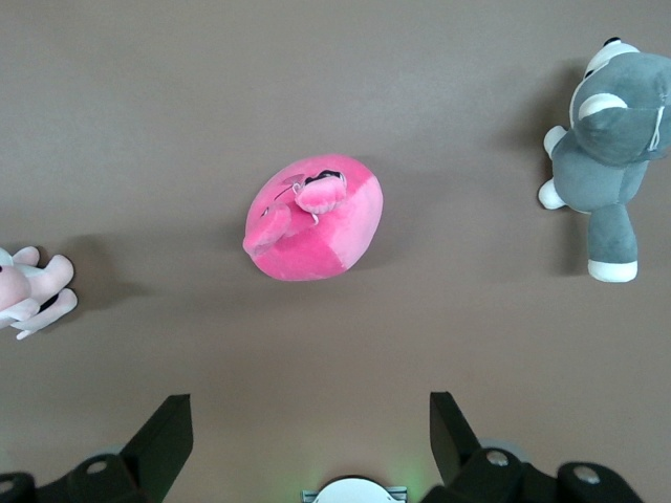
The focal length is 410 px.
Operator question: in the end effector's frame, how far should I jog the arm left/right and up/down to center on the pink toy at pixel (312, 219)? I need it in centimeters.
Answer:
Left: 1.4 cm, up: 6.4 cm.
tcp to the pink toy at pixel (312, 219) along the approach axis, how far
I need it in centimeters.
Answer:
28.2 cm.
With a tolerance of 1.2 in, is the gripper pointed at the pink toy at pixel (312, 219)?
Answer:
No.
